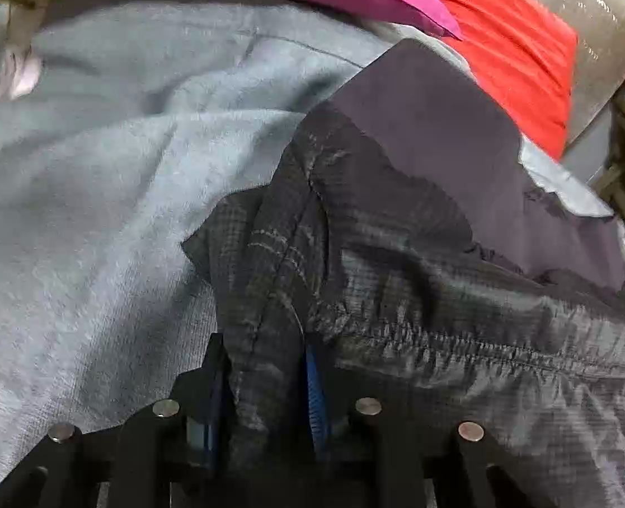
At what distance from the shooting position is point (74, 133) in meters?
0.18

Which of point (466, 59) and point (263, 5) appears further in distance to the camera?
point (466, 59)

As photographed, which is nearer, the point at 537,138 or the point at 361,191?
the point at 361,191

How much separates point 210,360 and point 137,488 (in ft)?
0.17

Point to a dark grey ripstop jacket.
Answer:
(457, 284)

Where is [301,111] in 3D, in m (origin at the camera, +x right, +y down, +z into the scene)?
(-0.006, -0.112, 0.256)

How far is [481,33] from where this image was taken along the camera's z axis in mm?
485

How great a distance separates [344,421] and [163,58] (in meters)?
0.27

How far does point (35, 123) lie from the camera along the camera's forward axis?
0.592 ft

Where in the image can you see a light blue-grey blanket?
(50, 217)

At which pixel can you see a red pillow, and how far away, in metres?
[509,37], 0.492 metres

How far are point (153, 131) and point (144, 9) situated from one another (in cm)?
12.3

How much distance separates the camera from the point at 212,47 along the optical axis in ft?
0.76

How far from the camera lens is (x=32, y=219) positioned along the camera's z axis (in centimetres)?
14.4

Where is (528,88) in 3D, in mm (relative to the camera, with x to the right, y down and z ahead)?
(432, -311, 511)

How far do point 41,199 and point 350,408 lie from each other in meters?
0.19

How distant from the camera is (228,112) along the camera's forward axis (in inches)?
8.88

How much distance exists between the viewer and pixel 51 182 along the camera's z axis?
0.16m

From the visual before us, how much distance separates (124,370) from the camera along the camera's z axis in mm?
120
